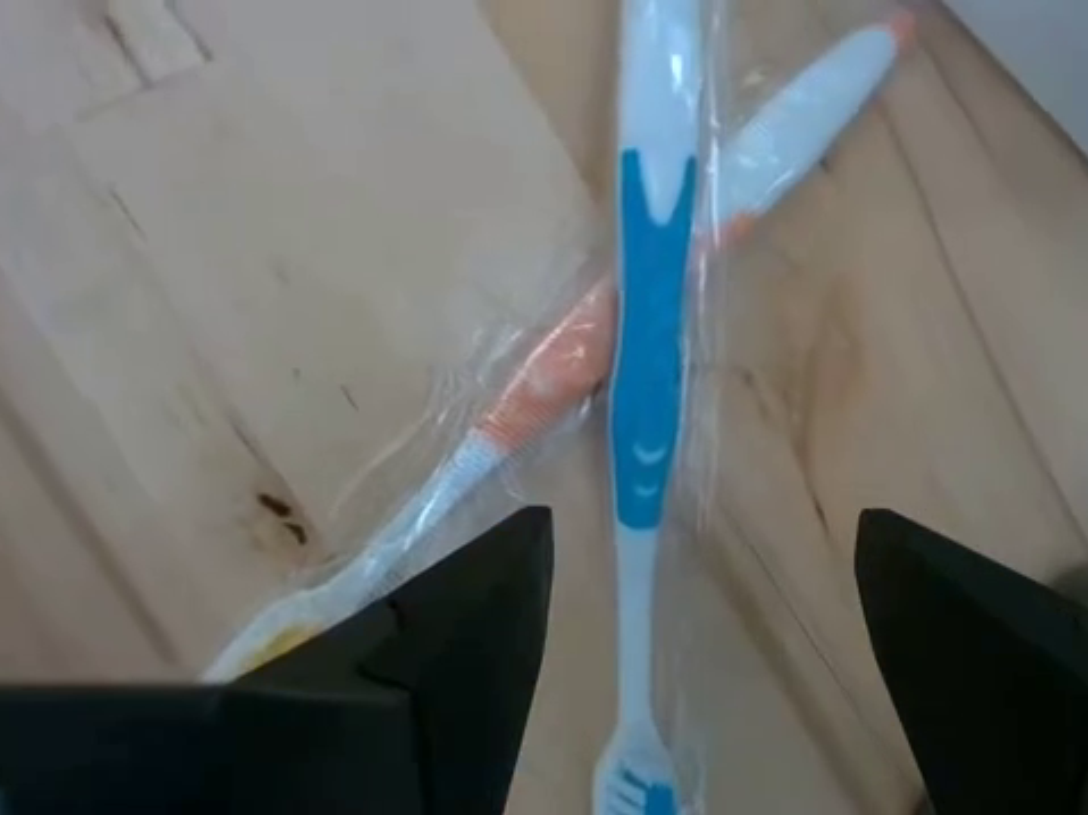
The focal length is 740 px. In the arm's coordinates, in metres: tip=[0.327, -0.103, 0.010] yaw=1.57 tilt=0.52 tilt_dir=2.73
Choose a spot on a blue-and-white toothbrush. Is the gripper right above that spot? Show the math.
Blue-and-white toothbrush: at (659, 91)
Going straight down, the gripper lands at: (664, 530)
Gap right in the picture ~ -0.005 m
Gap up in the picture ~ 0.072 m
Picture right, in the arm's axes = (cos(yaw), sin(yaw)) = (cos(1.57), sin(1.57)) = (0.001, 1.000)
Picture up, in the arm's axes = (-sin(yaw), cos(yaw)) = (-1.000, 0.001)
Move = gap right * picture right + gap up * picture up = -0.005 * (0.001, 1.000) + 0.072 * (-1.000, 0.001) = (-0.072, -0.005) m
Goal = tip + move = (0.327, -0.103) + (-0.072, -0.005) = (0.255, -0.108) m
Distance to move = sqrt((-0.072)**2 + (-0.005)**2) = 0.072 m
Lined up (within 0.02 m)? 0.072 >= 0.02, so no
